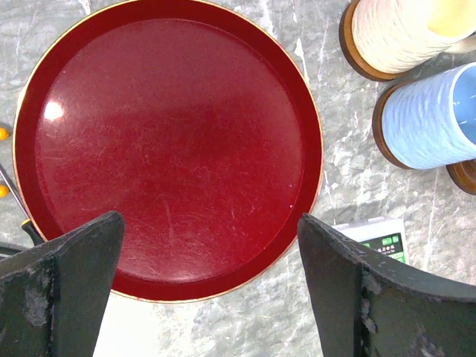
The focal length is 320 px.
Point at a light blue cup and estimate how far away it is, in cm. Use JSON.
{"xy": [451, 119], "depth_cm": 29.3}
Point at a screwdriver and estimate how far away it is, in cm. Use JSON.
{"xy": [29, 228], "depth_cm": 29.5}
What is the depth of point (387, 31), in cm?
32.4
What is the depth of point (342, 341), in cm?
9.4
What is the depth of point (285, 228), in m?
0.353
